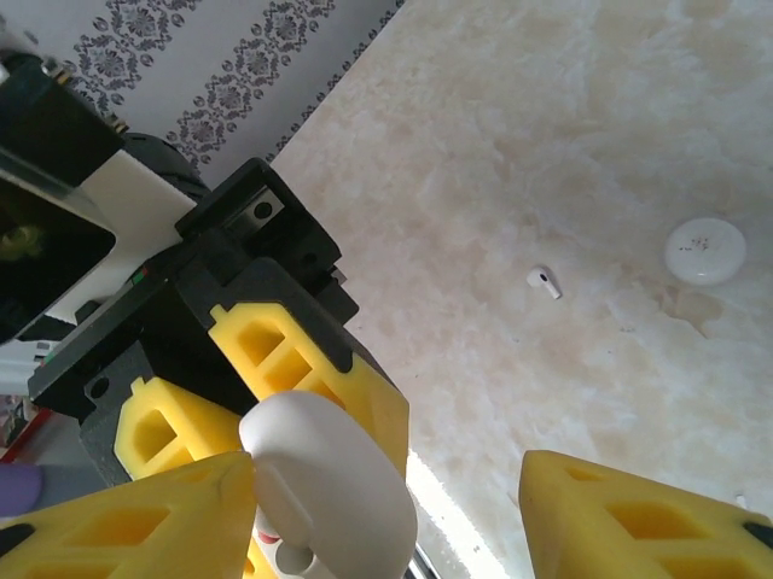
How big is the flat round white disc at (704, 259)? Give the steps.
True size: about 5.0 cm
Edge pixels: (704, 217), (704, 285)
Apparent size = 285 - 217 = 68 px
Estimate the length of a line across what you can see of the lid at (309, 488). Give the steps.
True size: about 2.8 cm
Edge pixels: (256, 496), (401, 477)
Apparent size = sqrt((401 - 256)^2 + (496 - 477)^2) = 146 px
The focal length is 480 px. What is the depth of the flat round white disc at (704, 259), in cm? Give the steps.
Depth = focal length * true size / apparent size = 480 * 5.0 / 68 = 35.3 cm
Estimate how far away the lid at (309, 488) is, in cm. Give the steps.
Depth = focal length * true size / apparent size = 480 * 2.8 / 146 = 9.2 cm
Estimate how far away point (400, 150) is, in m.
0.54
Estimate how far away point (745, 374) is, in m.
0.31
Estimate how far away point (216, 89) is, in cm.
63.2
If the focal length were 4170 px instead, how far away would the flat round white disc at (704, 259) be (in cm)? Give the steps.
Depth = focal length * true size / apparent size = 4170 * 5.0 / 68 = 306.6 cm
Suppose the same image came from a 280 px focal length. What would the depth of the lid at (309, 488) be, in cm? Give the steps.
Depth = focal length * true size / apparent size = 280 * 2.8 / 146 = 5.4 cm
